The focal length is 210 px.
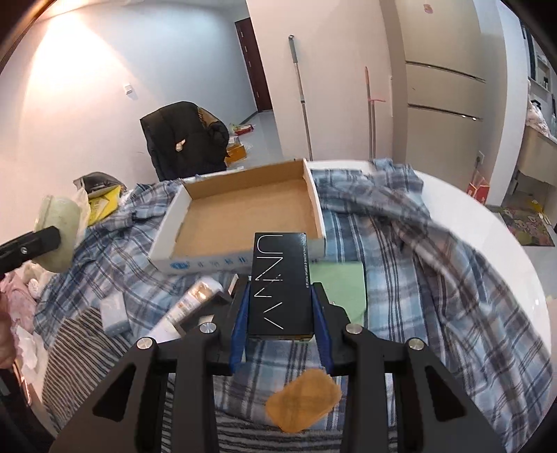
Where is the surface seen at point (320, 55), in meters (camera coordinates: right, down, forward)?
(0.299, -1.243, 1.101)

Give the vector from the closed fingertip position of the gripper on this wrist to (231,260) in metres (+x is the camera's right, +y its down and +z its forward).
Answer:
(-0.055, -0.005, 0.117)

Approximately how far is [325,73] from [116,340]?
1714 millimetres

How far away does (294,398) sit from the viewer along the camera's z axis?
0.149 m

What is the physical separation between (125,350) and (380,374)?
28.4cm

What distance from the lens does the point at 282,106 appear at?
1468 millimetres

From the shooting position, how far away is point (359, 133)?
1.436m

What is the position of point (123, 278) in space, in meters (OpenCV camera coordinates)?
(-0.268, 0.079, 0.295)

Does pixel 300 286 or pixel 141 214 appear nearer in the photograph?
pixel 300 286

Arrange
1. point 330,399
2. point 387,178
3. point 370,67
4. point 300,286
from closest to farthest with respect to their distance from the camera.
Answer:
point 300,286, point 330,399, point 387,178, point 370,67

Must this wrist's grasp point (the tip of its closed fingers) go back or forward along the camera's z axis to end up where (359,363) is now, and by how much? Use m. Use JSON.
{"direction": "back", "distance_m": 0.071}

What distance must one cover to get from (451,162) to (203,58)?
10.633 ft

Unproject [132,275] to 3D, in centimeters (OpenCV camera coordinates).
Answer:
(-22.2, 6.4, 26.8)

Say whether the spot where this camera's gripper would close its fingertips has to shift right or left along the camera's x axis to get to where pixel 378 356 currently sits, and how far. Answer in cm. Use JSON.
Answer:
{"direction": "right", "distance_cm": 3.4}

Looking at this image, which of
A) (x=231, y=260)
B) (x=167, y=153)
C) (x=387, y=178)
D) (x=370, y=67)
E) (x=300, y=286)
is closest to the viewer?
(x=300, y=286)

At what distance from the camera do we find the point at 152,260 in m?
0.264

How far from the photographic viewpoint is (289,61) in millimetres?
1186

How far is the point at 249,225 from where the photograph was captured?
323mm

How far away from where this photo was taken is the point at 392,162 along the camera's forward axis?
35.4cm

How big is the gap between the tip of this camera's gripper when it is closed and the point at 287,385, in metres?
0.105

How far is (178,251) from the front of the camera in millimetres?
313

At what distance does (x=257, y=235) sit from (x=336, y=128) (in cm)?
163.0

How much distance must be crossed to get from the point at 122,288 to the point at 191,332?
1.019ft

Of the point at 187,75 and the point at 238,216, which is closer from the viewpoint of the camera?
the point at 238,216

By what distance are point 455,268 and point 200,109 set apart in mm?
1643

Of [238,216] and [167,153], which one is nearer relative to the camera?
[238,216]

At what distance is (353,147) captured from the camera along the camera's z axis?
1.539m
